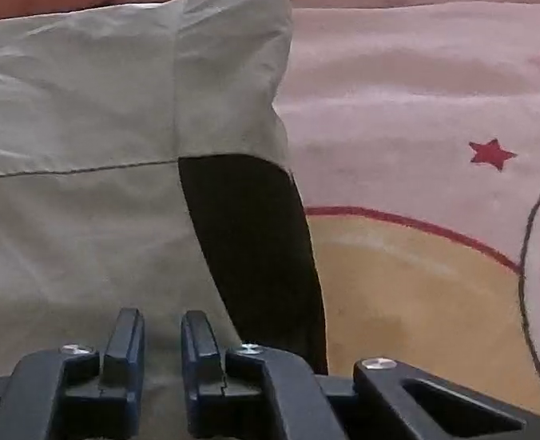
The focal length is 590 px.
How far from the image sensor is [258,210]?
0.607 feet

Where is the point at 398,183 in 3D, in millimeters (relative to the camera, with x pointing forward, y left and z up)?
(285, -63, 17)

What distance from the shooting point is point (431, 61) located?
40.1cm

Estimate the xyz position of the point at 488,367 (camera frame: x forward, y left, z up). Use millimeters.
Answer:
(197, -78, -52)

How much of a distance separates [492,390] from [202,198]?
0.119 metres

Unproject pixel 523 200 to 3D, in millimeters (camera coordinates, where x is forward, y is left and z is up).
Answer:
(268, -122, 8)

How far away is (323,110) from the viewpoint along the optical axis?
348 mm

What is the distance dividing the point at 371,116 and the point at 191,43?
12.5 cm

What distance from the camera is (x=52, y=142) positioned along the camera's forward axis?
20.5 centimetres

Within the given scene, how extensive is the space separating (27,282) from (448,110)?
263 millimetres

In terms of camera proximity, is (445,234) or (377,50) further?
(377,50)

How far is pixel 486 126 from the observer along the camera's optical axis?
32.4cm

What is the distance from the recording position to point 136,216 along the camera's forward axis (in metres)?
0.179

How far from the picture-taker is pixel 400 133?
12.65 inches

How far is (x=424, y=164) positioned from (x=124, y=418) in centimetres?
23.5

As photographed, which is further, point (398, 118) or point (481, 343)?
point (398, 118)

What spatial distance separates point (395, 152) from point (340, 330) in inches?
4.94

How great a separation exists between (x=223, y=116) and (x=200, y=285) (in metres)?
0.069

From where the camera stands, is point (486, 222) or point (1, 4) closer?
point (486, 222)

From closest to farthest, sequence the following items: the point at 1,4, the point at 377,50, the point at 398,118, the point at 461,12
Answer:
the point at 398,118 → the point at 377,50 → the point at 461,12 → the point at 1,4

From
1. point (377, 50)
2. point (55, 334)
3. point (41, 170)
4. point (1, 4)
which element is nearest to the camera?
point (55, 334)

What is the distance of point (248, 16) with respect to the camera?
0.885 feet

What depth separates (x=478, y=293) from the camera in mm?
225
